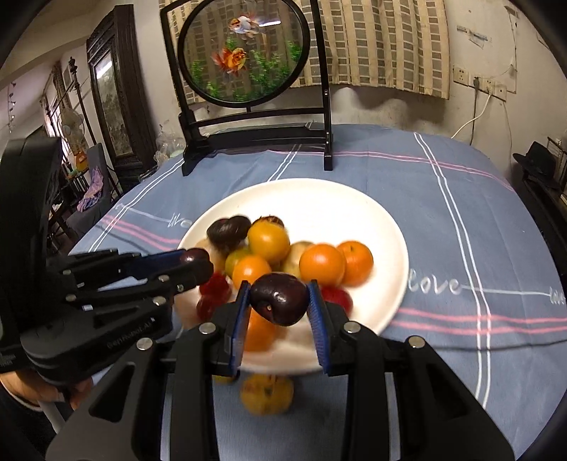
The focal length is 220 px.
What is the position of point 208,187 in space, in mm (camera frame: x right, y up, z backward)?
(-140, 85, -399)

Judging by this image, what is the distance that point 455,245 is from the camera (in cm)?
20.9

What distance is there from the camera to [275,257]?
196 millimetres

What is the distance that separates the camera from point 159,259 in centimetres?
15.3

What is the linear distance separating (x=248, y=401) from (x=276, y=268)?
12.4cm

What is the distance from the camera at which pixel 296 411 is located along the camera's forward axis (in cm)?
13.1

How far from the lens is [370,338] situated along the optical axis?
66mm

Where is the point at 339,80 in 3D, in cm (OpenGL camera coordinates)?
(26.8, 69.4, -80.1)

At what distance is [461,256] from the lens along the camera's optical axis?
19.6cm

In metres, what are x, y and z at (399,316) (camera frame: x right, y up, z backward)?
(0.113, -0.081, -0.173)

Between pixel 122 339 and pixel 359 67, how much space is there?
1027 mm

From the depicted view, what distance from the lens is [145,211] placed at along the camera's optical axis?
0.381m

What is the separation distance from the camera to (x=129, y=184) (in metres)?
1.505

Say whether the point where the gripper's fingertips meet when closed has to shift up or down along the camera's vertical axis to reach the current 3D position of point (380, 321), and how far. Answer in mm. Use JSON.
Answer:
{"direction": "down", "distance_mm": 34}

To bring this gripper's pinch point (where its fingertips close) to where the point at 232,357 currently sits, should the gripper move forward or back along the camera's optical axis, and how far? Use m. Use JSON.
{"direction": "back", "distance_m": 0.065}

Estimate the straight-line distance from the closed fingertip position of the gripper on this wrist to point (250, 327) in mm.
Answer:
50

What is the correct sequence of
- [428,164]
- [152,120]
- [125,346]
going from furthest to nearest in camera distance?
[152,120]
[428,164]
[125,346]

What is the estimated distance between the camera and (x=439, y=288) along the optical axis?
0.589ft

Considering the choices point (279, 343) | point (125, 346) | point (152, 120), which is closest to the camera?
point (125, 346)

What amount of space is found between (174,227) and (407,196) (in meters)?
0.362

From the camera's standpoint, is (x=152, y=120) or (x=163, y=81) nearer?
(x=163, y=81)

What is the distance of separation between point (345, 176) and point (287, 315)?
323mm

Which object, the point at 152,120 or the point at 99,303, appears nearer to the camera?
the point at 99,303

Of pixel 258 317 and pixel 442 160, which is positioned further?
pixel 442 160

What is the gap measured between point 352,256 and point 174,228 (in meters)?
0.260

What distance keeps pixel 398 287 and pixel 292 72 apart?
409 millimetres

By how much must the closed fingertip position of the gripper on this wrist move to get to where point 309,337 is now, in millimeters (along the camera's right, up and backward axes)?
(24, -57, -45)
